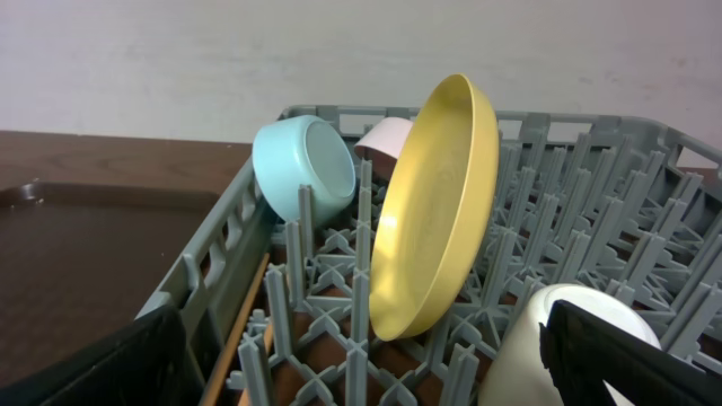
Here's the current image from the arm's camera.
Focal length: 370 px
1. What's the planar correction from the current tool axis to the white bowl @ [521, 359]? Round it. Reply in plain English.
Move 8 centimetres right and 8 centimetres down.
